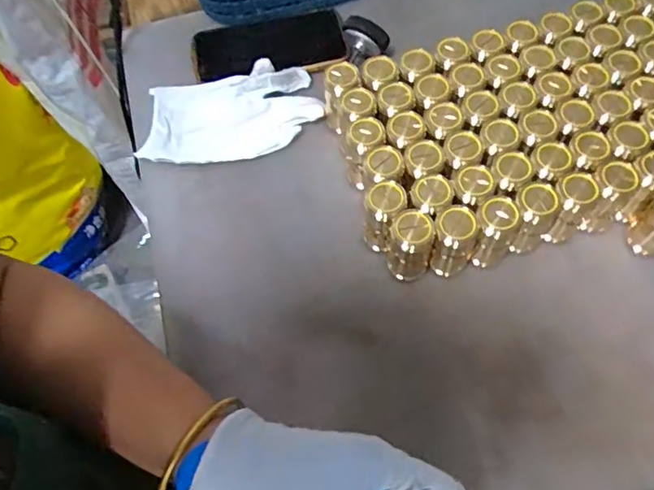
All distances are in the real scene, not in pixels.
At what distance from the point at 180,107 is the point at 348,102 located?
0.555 feet

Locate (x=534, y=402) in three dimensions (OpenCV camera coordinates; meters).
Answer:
(0.151, 0.114, 0.399)

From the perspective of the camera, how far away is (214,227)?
480 mm

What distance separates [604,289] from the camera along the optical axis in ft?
1.417

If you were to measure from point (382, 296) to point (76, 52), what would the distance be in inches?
22.10

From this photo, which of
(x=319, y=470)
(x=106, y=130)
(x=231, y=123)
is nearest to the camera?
(x=319, y=470)

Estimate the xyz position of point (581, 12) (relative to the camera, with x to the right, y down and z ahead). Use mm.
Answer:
(225, -206, 481)

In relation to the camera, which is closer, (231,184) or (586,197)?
(586,197)

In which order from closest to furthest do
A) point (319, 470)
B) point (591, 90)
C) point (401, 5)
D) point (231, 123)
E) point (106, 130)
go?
point (319, 470)
point (591, 90)
point (231, 123)
point (401, 5)
point (106, 130)

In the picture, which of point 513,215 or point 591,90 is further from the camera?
point 591,90

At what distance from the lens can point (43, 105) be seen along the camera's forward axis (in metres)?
0.864

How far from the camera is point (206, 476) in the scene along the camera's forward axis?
9.33 inches

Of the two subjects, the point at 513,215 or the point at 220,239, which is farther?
the point at 220,239

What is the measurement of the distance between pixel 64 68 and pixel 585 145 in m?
0.648

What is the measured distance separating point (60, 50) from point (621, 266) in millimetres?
699

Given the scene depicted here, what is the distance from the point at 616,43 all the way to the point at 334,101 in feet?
0.810

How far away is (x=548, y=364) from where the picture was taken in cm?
41.0

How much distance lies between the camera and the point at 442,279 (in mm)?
442

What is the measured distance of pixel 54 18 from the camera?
71.3cm

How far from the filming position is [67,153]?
36.72 inches

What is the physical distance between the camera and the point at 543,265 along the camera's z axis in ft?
1.455

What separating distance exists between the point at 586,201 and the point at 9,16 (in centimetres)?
66.7

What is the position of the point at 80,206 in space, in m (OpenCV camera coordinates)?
(-0.442, -0.069, 1.001)
